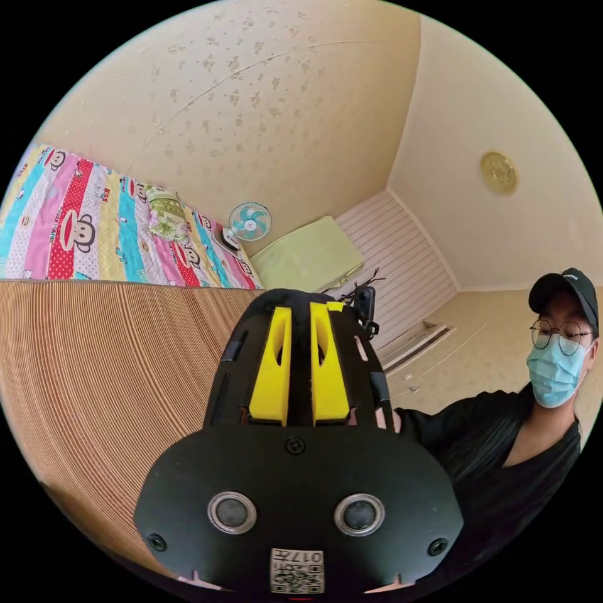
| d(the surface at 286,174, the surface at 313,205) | 0.74 m |
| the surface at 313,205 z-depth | 2.11 m |
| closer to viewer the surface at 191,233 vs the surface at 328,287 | the surface at 191,233 |
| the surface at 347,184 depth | 2.03 m |
